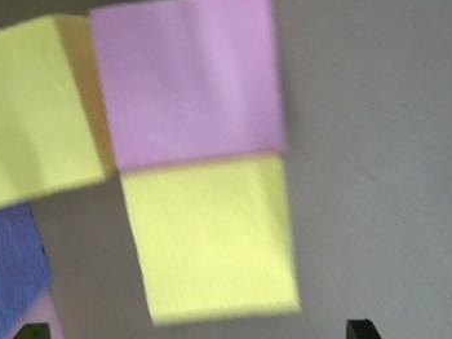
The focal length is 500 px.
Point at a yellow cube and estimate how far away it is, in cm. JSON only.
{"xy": [10, 96], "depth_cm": 18.0}
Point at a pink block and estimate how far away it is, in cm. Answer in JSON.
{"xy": [187, 64], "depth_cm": 17.5}
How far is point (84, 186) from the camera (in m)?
0.249
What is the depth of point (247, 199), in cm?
17.8
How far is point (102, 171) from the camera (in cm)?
18.6
